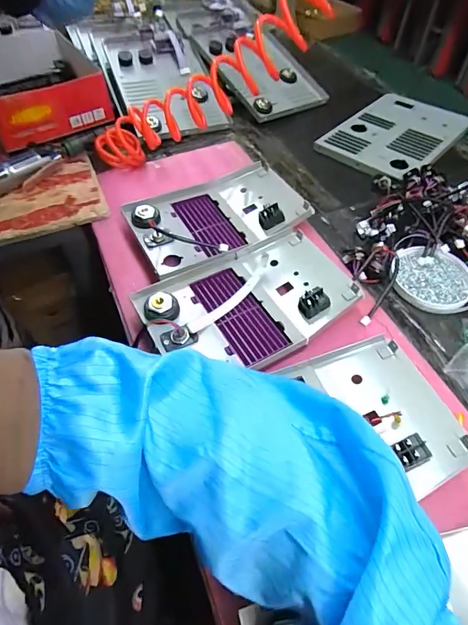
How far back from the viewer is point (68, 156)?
660 mm

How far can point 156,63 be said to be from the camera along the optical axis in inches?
30.74

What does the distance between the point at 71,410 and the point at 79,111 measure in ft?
2.270

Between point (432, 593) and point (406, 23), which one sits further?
point (406, 23)

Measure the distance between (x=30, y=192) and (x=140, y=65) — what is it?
42.6 cm

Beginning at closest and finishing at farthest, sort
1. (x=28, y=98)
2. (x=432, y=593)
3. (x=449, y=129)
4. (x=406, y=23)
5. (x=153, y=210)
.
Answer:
(x=432, y=593) → (x=153, y=210) → (x=28, y=98) → (x=449, y=129) → (x=406, y=23)

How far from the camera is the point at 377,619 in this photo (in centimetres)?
17.4

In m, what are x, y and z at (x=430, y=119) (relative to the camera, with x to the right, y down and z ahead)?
(0.380, -0.374, 0.738)

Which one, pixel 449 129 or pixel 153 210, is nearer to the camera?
pixel 153 210

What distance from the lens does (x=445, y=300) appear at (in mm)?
477

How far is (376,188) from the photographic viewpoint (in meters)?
0.610

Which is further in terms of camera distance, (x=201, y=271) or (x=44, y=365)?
(x=201, y=271)

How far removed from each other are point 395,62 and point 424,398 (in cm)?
97.8

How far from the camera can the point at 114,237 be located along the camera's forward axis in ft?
1.845

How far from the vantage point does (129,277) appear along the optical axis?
0.512m

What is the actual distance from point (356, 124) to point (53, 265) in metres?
0.664

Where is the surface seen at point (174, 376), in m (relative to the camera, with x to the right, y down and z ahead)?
(-0.035, 0.037, 0.230)

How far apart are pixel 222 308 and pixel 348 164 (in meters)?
0.393

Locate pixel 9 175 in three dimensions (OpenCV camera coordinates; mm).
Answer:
(-346, -212, 599)

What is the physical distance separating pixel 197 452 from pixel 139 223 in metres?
0.394

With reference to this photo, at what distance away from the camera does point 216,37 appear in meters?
0.879

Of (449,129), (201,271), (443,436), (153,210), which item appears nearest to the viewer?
(443,436)

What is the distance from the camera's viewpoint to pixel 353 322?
0.454 metres
